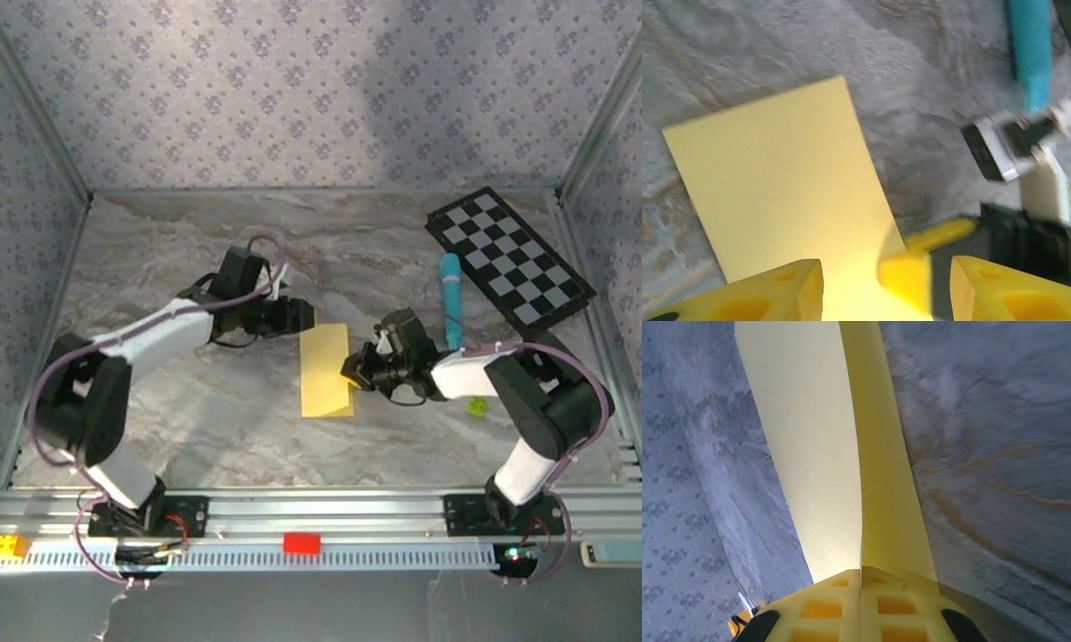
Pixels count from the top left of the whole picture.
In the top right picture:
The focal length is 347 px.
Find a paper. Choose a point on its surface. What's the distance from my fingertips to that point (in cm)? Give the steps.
Where the fingertips would meet: at (884, 276), depth ≈ 9.3 cm
Paper: at (783, 173), depth ≈ 17.7 cm
Ahead = object depth − fingertip depth = 17.7 − 9.3 = 8.4 cm
Right of the fingertips ≈ -5.1 cm
Down from the fingertips ≈ -2.1 cm
Distance = √(ahead² + right² + down²) = √(8.4² + (-5.1)² + (-2.1)²) = 10.0 cm
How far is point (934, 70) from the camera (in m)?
0.264
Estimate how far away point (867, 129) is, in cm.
22.1
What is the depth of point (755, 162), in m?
0.170
